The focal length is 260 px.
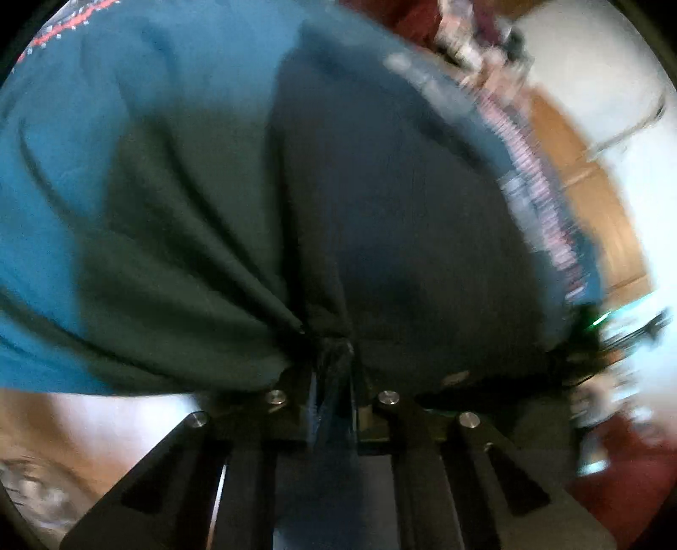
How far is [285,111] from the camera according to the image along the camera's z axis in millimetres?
153

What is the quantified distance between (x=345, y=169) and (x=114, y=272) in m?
0.149

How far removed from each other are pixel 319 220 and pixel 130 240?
10.1 cm

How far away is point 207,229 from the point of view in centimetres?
11.2

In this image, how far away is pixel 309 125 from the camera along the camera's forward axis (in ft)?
0.522

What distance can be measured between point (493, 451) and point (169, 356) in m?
0.128

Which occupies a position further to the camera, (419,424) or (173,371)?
(173,371)

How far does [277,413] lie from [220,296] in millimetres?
67

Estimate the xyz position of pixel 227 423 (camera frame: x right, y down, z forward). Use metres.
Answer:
(-0.033, 0.041, 0.065)

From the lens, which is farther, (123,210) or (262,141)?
(262,141)

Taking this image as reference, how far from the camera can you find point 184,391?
104mm

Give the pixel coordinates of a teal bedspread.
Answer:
[140,110]

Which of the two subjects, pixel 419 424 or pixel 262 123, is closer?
pixel 419 424

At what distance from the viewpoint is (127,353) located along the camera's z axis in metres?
0.087

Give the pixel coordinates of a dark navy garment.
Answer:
(402, 203)

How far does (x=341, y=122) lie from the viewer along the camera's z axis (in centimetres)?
17.5

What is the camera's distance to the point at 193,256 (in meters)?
0.109

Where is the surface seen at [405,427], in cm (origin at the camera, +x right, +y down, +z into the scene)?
(1.9, 4.0, 6.4)

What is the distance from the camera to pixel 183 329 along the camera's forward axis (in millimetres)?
105
